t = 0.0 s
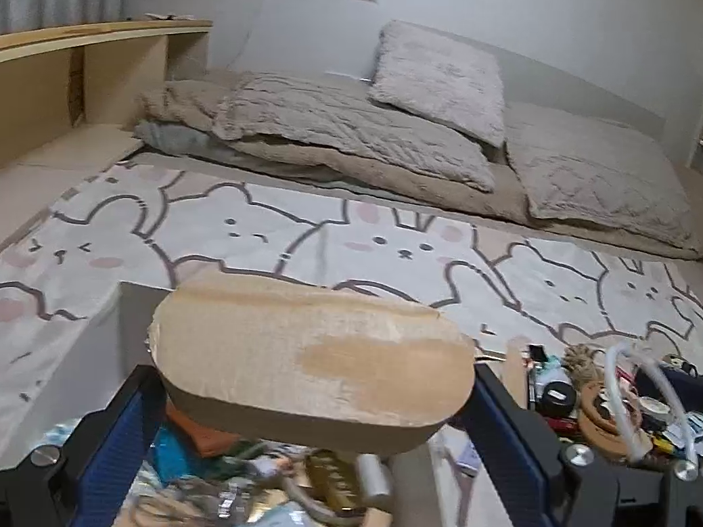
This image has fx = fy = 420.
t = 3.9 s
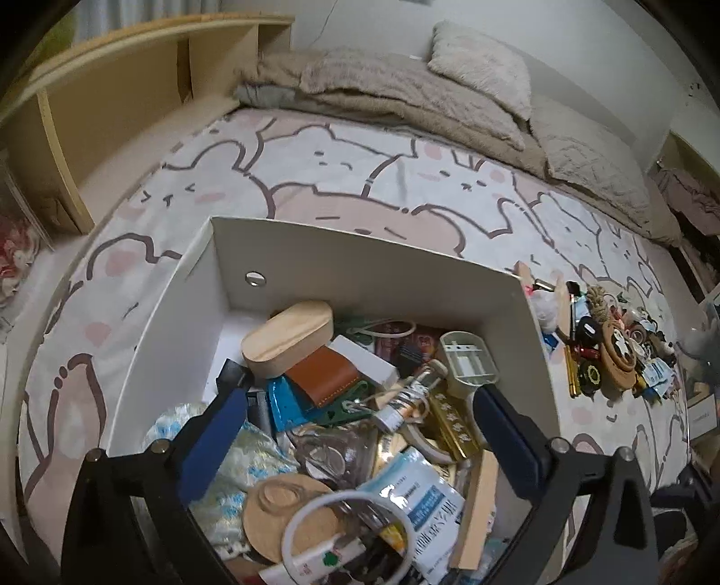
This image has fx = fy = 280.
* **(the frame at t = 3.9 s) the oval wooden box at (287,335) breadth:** 4.5cm
